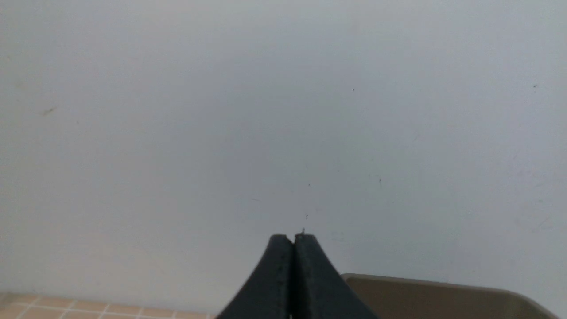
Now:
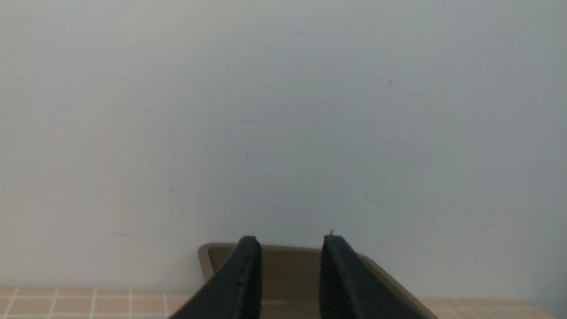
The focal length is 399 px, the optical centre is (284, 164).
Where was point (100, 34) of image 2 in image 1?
[245, 90]
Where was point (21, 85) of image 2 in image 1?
[184, 141]
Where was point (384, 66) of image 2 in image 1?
[527, 84]
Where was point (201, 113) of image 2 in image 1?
[336, 151]
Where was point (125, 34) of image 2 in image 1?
[265, 87]
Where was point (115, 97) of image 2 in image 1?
[259, 144]
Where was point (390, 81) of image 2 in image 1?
[538, 99]
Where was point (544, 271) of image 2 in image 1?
out of view
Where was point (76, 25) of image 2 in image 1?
[226, 85]
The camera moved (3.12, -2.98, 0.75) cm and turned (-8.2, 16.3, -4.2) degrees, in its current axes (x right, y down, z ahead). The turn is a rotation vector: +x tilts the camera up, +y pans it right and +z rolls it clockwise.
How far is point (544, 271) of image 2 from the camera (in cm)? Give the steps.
Match in image 1: out of view, so can't triangulate
Depth by eye ≈ 86.6 cm
